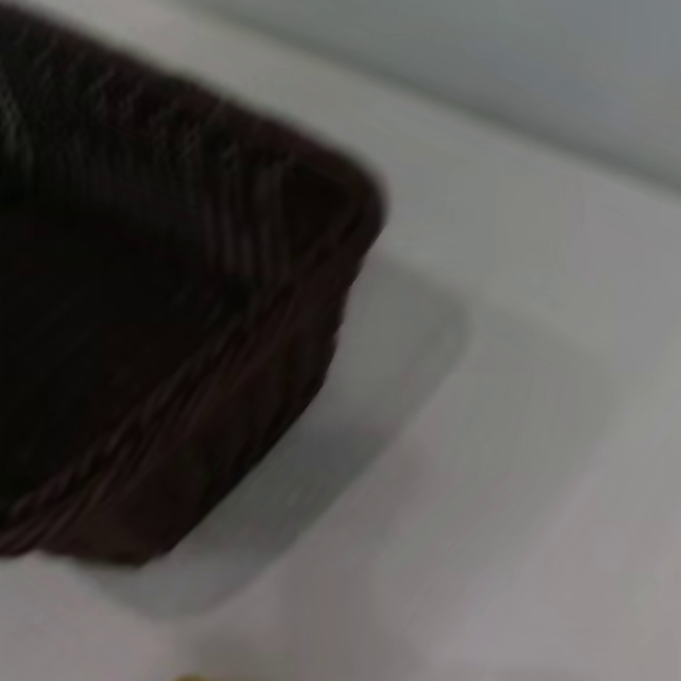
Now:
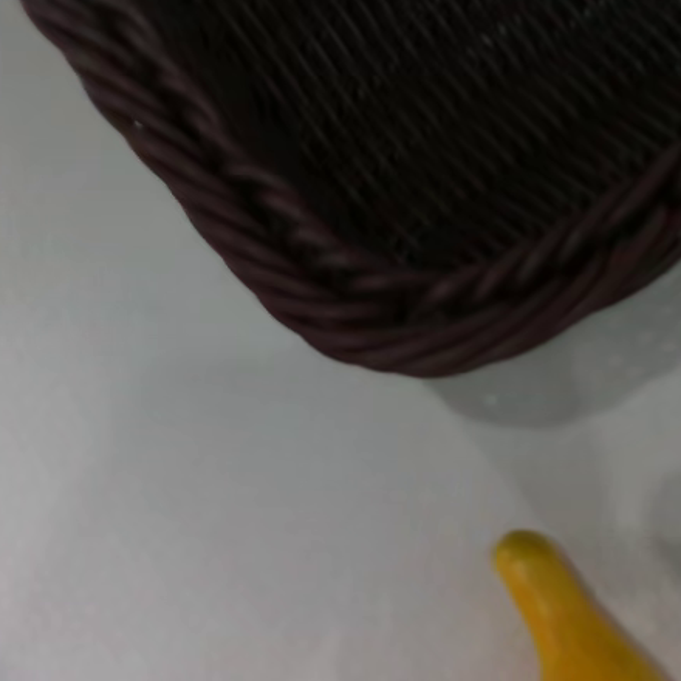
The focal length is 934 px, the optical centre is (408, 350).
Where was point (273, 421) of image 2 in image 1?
[35, 646]
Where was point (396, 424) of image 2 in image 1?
[126, 624]
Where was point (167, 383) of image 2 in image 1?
out of view
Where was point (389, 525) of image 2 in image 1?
out of view
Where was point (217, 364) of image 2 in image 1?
out of view
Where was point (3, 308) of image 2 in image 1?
out of view
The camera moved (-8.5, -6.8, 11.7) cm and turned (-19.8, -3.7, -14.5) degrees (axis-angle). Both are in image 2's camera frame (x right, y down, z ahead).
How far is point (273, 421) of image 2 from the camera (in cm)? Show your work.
Match in image 1: (35, 646)
Lens distortion: small
Corrected for the turn = (35, 646) rotated by (19.8, 3.7, 14.5) degrees = (94, 225)
Parallax in y = 225 - 421 = -196 px
Pixels from centre = 225 - 350 = -125 px
Depth = (focal length * move down - pixels from centre * move ahead) / parallax = (934 * (-6.8) - (-125) * 11.7) / (-196) = (-6351.2 - (-1462.5)) / (-196) = -4888.7 / (-196) = 24.9 cm
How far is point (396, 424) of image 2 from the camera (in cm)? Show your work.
Match in image 1: (126, 624)
Lens distortion: small
Corrected for the turn = (126, 624) rotated by (19.8, 3.7, 14.5) degrees = (180, 227)
Parallax in x = 180 - 396 = -216 px
Pixels from centre = 180 - 408 = -228 px
Depth = (focal length * move right - pixels from centre * move ahead) / parallax = (934 * (-8.5) - (-228) * 11.7) / (-216) = (-7939 - (-2667.6)) / (-216) = -5271.4 / (-216) = 24.4 cm
